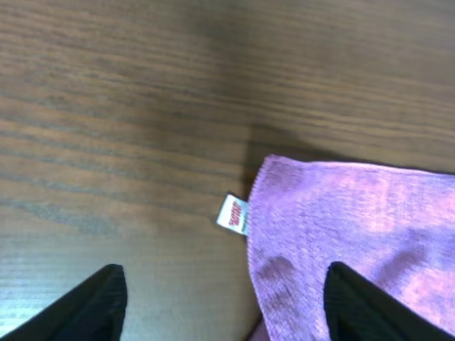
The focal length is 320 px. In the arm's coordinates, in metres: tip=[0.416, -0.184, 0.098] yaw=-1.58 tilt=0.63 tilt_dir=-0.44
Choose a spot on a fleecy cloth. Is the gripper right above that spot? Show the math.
Fleecy cloth: pixel (427, 230)
Where the gripper would land: (167, 238)
Gap right in the image ~ 0.205 m
Gap up in the image ~ 0.001 m
Image right, in the arm's axes = (cos(yaw), sin(yaw)) = (cos(-1.58), sin(-1.58)) = (-0.009, -1.000)
Image up, in the arm's axes = (-sin(yaw), cos(yaw)) = (1.000, -0.009)
Move = gap right * image right + gap up * image up = 0.205 * (-0.009, -1.000) + 0.001 * (1.000, -0.009) = (-0.001, -0.205) m
New position = tip + move = (0.416, -0.184) + (-0.001, -0.205) = (0.415, -0.389) m
Distance to move = sqrt((-0.001)**2 + (-0.205)**2) = 0.205 m
Lined up (within 0.02 m)? 0.205 >= 0.02, so no
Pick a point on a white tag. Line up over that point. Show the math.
White tag: pixel (233, 213)
Where the gripper would land: (167, 238)
Gap right in the image ~ 0.042 m
Gap up in the image ~ 0.014 m
Image right, in the arm's axes = (cos(yaw), sin(yaw)) = (cos(-1.58), sin(-1.58)) = (-0.009, -1.000)
Image up, in the arm's axes = (-sin(yaw), cos(yaw)) = (1.000, -0.009)
Move = gap right * image right + gap up * image up = 0.042 * (-0.009, -1.000) + 0.014 * (1.000, -0.009) = (0.014, -0.042) m
New position = tip + move = (0.416, -0.184) + (0.014, -0.042) = (0.430, -0.226) m
Distance to move = sqrt(0.014**2 + (-0.042)**2) = 0.044 m
Lined up before moving (within 0.02 m)? 0.044 >= 0.02, so no
